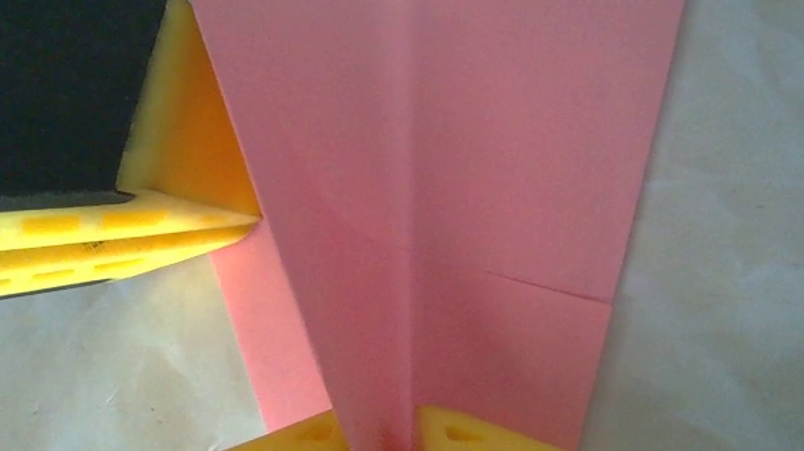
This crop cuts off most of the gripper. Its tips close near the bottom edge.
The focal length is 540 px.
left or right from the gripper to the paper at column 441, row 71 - right
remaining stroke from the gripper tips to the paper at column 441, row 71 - 4.7 cm
